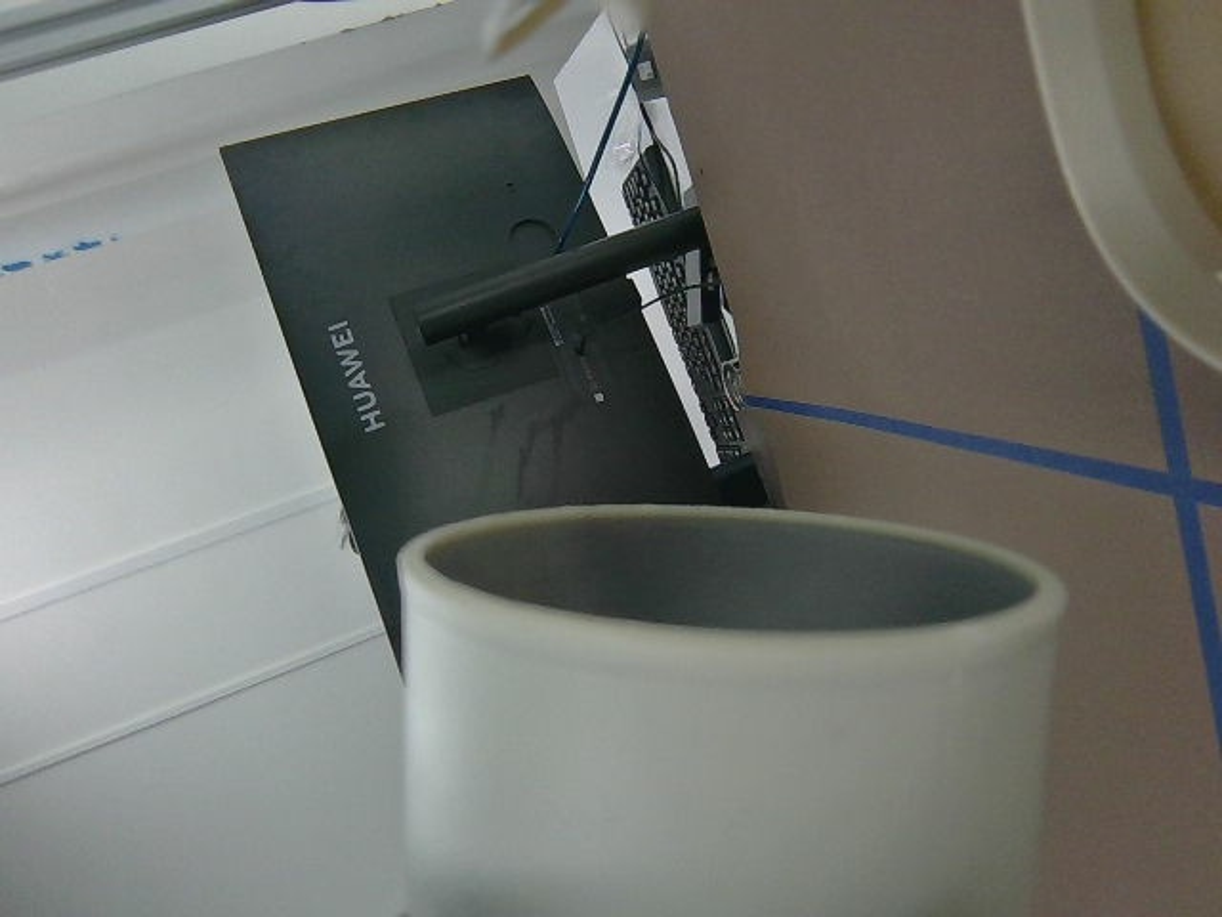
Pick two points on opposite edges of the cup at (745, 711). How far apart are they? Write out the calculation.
Physical size ≈ 8.6 cm
Endpoints: (407, 711), (1047, 711)
Size in pixels = 1047 - 407 = 640 px
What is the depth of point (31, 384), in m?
2.297
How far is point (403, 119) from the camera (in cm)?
87.2
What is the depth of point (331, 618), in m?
2.541
